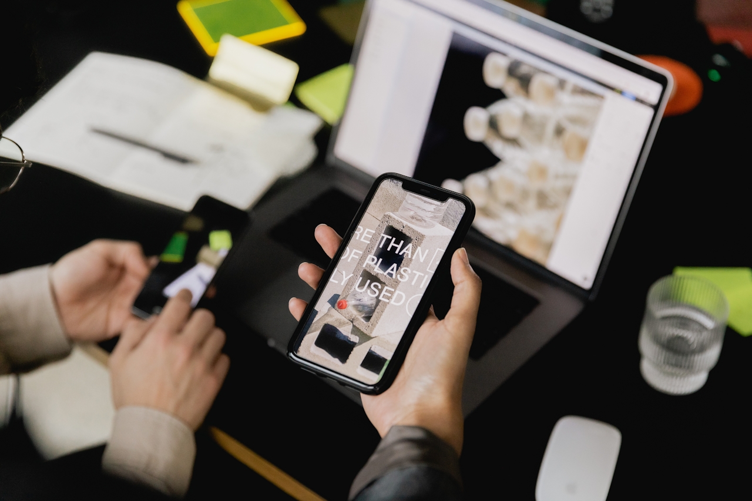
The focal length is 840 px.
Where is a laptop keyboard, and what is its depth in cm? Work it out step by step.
Pixel: (341, 216)
Endpoints: (292, 214), (517, 322)
Size in pixels = sqrt((517 - 292)**2 + (322 - 214)**2) = 250 px
Actual size ~ 21.0 cm
Distance from the camera = focal length * actual size / size in pixels = 840 * 21.0 / 250 = 70.6 cm
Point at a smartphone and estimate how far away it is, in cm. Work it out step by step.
Pixel: (380, 283)
Endpoints: (328, 376), (435, 187)
Size in pixels = sqrt((435 - 328)**2 + (376 - 187)**2) = 217 px
Actual size ~ 14.6 cm
Distance from the camera = focal length * actual size / size in pixels = 840 * 14.6 / 217 = 56.5 cm
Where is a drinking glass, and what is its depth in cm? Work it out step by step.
Pixel: (682, 334)
Endpoints: (668, 393), (692, 276)
Size in pixels = sqrt((692 - 668)**2 + (393 - 276)**2) = 119 px
Actual size ~ 9.2 cm
Distance from the camera = focal length * actual size / size in pixels = 840 * 9.2 / 119 = 64.9 cm
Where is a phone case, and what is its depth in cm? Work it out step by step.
Pixel: (423, 301)
Endpoints: (332, 379), (440, 188)
Size in pixels = sqrt((440 - 332)**2 + (379 - 188)**2) = 219 px
Actual size ~ 14.6 cm
Distance from the camera = focal length * actual size / size in pixels = 840 * 14.6 / 219 = 56.0 cm
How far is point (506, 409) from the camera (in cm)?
64.9
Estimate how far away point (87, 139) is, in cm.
79.9
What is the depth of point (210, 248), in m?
0.708
